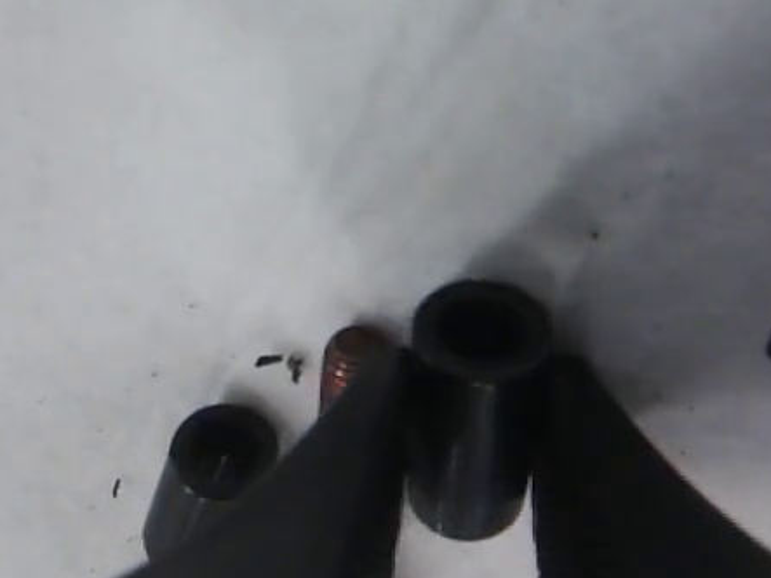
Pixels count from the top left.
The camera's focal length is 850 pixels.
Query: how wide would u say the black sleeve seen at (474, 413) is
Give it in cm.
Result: Approximately 1.5 cm.
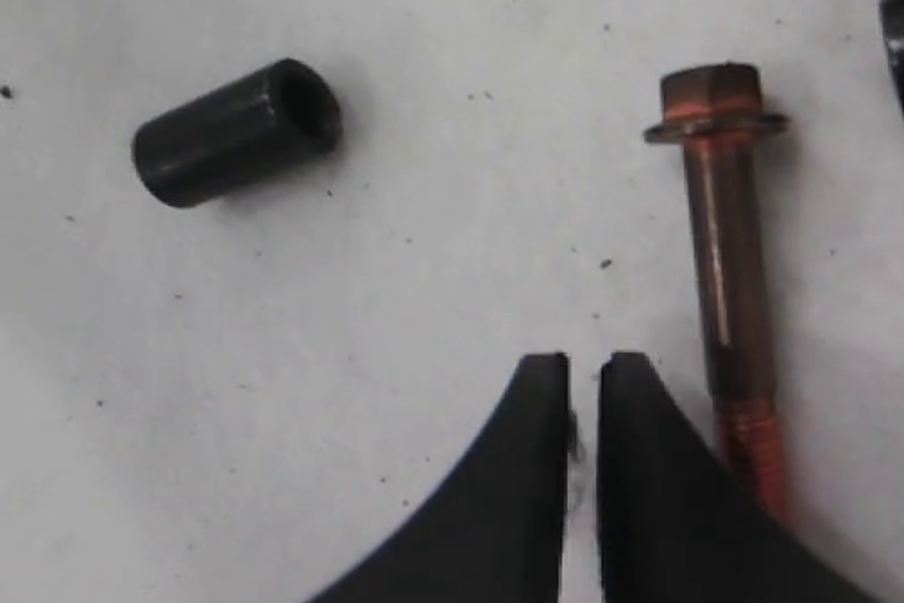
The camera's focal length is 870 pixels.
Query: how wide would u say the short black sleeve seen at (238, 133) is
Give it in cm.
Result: Approximately 1.7 cm.
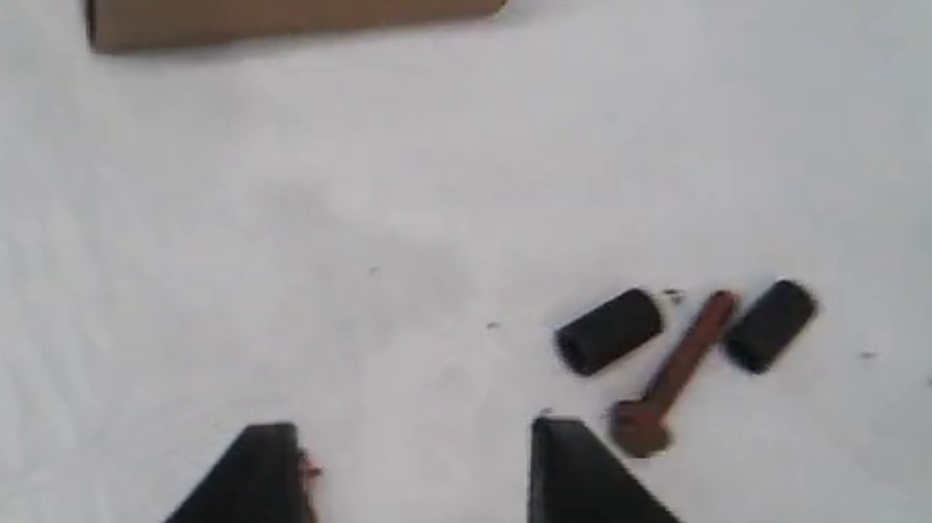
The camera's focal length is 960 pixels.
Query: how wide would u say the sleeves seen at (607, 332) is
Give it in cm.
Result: Approximately 1.8 cm.
